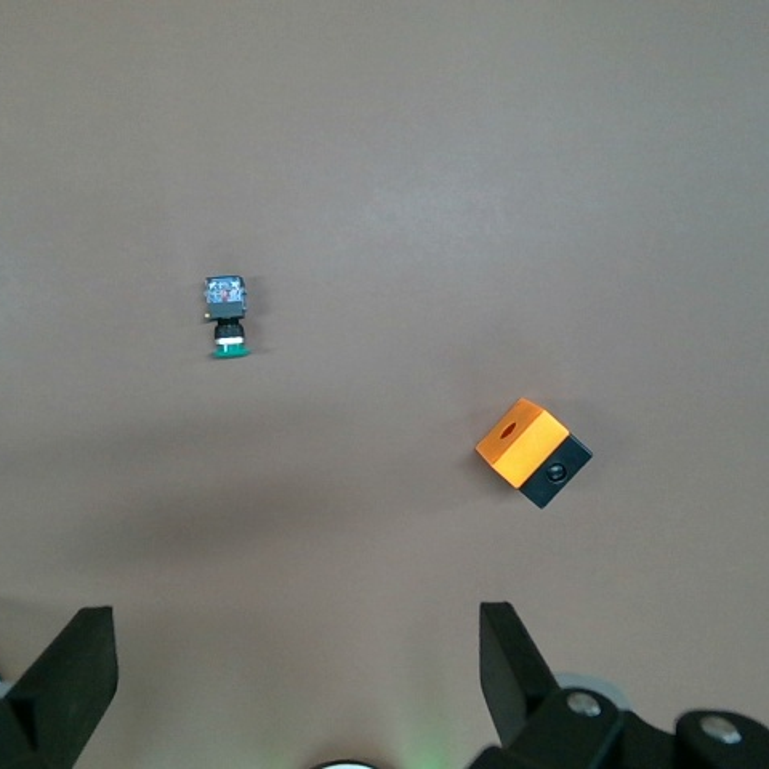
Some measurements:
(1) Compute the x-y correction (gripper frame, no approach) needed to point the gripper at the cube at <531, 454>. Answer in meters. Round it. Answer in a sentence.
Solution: To line the gripper up with the cube at <531, 454> in its own frame, it should move 0.19 m right and 0.05 m down.
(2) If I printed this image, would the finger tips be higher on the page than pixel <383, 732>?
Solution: Yes.
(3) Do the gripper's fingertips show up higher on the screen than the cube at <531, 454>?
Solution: No.
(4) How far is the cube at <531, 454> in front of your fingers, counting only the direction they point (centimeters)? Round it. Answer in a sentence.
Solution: Along where the gripper points, the separation between its tips and the cube at <531, 454> is 40 cm.
